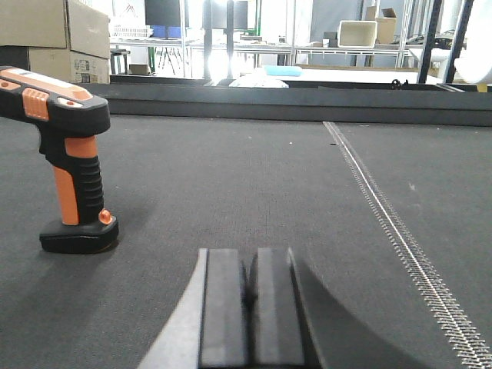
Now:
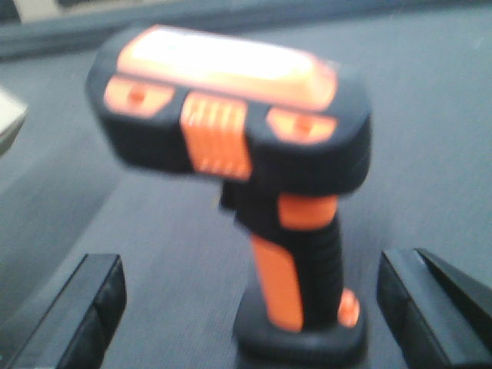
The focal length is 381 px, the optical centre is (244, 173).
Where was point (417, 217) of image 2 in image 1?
[187, 203]
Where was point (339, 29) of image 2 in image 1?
[192, 120]
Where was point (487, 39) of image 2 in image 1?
[273, 135]
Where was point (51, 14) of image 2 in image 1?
out of view
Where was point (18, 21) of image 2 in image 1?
out of view
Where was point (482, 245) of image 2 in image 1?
[212, 213]
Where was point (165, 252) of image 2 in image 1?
[25, 215]
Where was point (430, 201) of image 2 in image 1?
[198, 198]
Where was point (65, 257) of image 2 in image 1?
out of view
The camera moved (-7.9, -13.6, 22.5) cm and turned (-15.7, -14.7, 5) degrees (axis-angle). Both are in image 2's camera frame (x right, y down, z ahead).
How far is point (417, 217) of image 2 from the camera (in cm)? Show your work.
Match in image 1: (187, 203)
Lens distortion: small
Corrected for the turn = (187, 203) rotated by (15.7, 14.7, -5) degrees = (284, 98)
Disparity in x = 284 - 417 = -133 px
Pixels from centre = 284 - 244 = 40 px
Depth = (focal length * move right - pixels from centre * move ahead) / disparity = (381 * (-7.9) - 40 * 22.5) / (-133) = (-3009.9 - 900) / (-133) = -3909.9 / (-133) = 29.4 cm
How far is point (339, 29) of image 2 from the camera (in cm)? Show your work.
Match in image 1: (192, 120)
Lens distortion: small
Corrected for the turn = (192, 120) rotated by (15.7, 14.7, -5) degrees = (281, 7)
Disparity in x = 281 - 339 = -58 px
Pixels from centre = 281 - 244 = 37 px
Depth = (focal length * move right - pixels from centre * move ahead) / disparity = (381 * (-7.9) - 37 * 22.5) / (-58) = (-3009.9 - 832.5) / (-58) = -3842.4 / (-58) = 66.2 cm
